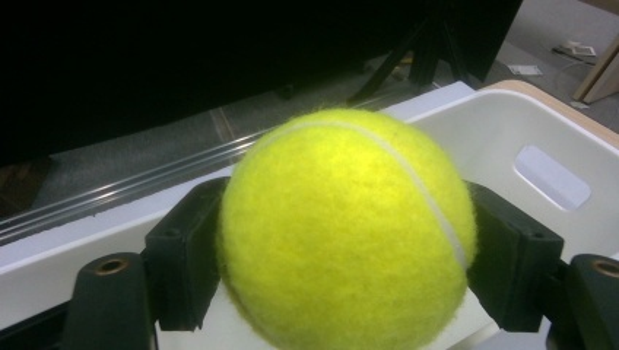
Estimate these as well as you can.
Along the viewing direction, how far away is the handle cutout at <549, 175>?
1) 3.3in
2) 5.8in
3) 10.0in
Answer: 3
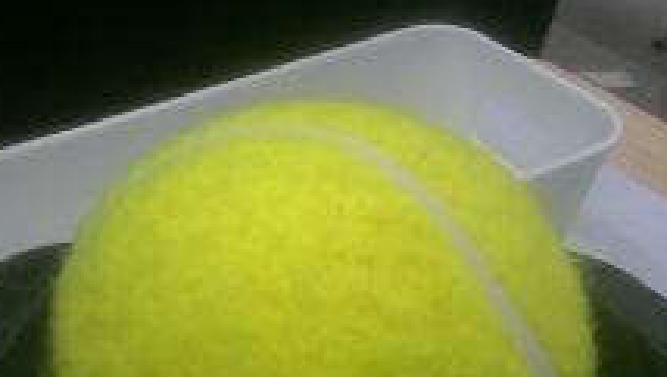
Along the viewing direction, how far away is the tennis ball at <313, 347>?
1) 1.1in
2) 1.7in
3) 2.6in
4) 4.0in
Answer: 3
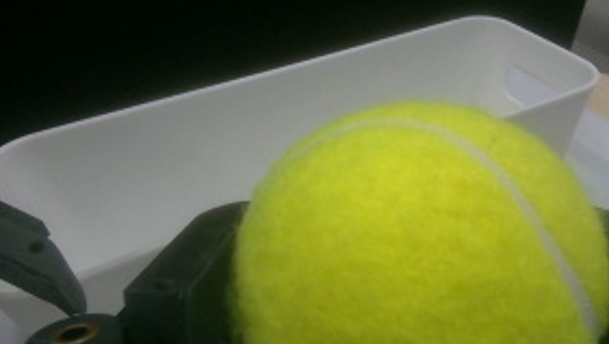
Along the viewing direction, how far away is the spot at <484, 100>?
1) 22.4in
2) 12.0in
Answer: 2
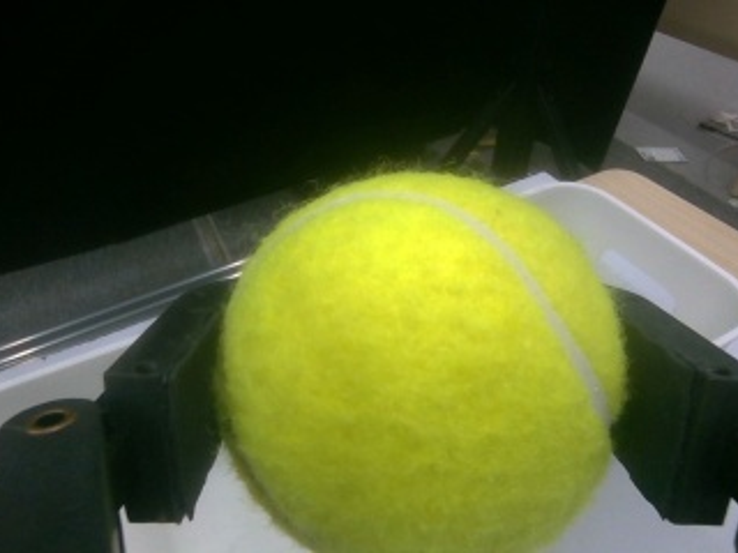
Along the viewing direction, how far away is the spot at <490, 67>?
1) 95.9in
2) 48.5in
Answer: 2
